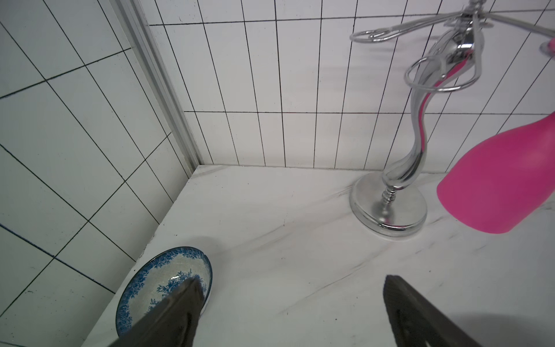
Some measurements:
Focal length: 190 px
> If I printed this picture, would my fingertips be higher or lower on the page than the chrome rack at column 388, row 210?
lower
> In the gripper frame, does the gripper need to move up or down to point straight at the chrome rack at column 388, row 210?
down
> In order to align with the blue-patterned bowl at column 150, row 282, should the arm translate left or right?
left
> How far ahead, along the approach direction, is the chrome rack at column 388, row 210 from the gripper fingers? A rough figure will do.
about 0.24 metres
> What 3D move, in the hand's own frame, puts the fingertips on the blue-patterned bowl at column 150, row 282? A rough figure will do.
left 0.22 metres; down 0.20 metres; forward 0.14 metres
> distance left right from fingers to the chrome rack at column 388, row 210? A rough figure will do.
right 0.20 metres
